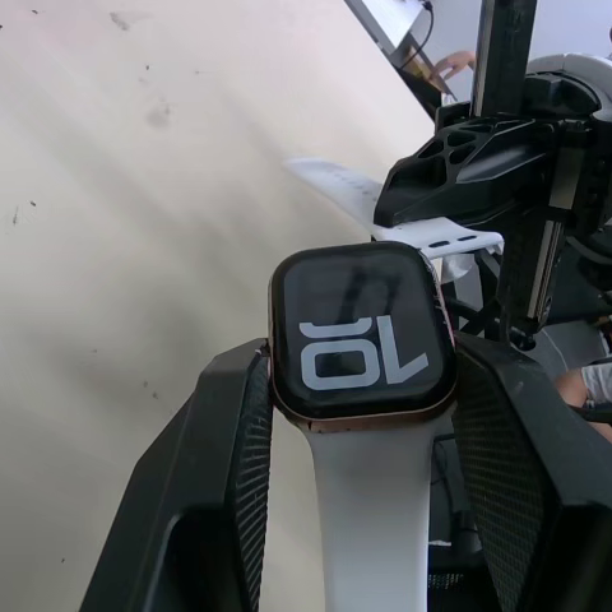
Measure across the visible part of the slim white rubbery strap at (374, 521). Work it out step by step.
True size ≈ 2.0 cm
Edge pixels: (321, 527), (428, 515)
Size in pixels = √((428 − 321)² + (527 − 515)²) = 108 px
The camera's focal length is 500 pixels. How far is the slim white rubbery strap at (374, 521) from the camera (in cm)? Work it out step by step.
Distance = focal length × true size ÷ size in pixels = 500 × 2.0 ÷ 108 = 9.3 cm
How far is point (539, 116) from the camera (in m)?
0.151
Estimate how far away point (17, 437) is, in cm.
12.7
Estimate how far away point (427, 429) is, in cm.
9.0
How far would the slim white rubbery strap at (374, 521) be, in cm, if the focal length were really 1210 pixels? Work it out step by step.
Distance = focal length × true size ÷ size in pixels = 1210 × 2.0 ÷ 108 = 22.4 cm
